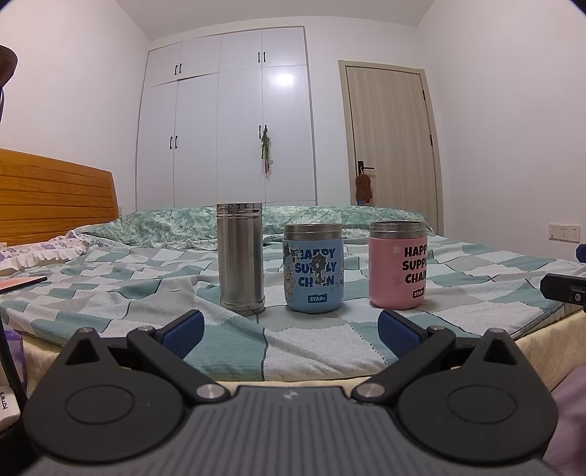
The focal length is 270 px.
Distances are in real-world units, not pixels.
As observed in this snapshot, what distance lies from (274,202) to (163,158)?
1131 millimetres

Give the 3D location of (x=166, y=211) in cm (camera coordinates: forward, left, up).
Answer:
(131.8, 65.4, 16.8)

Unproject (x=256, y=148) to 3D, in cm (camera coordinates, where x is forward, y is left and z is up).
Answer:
(226.1, 30.6, 82.7)

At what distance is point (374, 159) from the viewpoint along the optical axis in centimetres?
227.6

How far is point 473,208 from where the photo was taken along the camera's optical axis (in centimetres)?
188.1

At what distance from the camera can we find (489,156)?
1571 millimetres

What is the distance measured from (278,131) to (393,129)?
1.052 meters

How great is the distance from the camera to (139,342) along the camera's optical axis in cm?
7.8

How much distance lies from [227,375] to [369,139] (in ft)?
7.956

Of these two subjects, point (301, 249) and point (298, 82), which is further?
point (298, 82)

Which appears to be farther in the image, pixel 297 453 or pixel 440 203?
pixel 440 203

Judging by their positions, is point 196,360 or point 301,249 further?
point 301,249

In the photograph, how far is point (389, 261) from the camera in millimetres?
320

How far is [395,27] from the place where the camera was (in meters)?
2.125

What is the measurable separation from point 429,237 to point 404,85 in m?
2.060

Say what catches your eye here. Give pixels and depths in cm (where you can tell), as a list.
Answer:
- white wardrobe (227, 121): 223.8 cm
- checked bedspread (146, 293)
- blue cup (314, 268): 32.7 cm
- tall steel cup (240, 257): 33.9 cm
- pink cup (397, 264): 31.5 cm
- door (392, 146): 226.5 cm

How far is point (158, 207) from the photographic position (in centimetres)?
231.2

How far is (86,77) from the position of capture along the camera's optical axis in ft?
4.383
